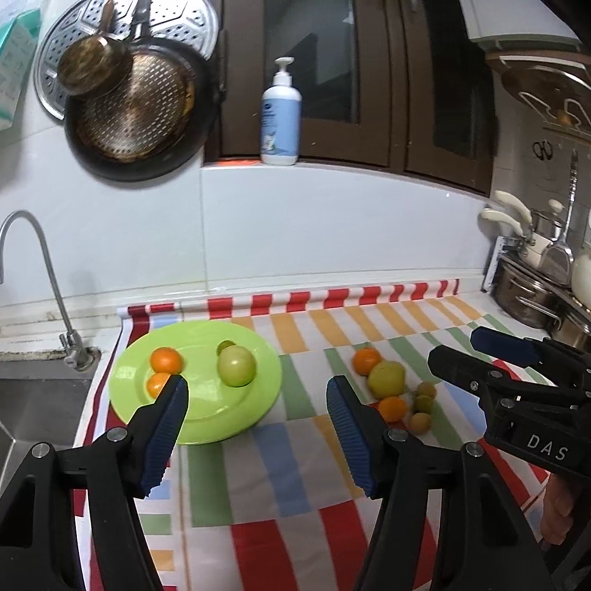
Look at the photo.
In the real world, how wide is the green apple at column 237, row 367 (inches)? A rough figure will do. 2
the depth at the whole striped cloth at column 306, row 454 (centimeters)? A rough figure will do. 25
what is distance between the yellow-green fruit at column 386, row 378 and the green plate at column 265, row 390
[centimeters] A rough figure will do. 14
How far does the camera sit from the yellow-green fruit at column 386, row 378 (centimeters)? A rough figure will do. 29
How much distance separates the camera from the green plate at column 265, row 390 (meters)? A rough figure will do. 0.31
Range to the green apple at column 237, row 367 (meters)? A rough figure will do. 0.32
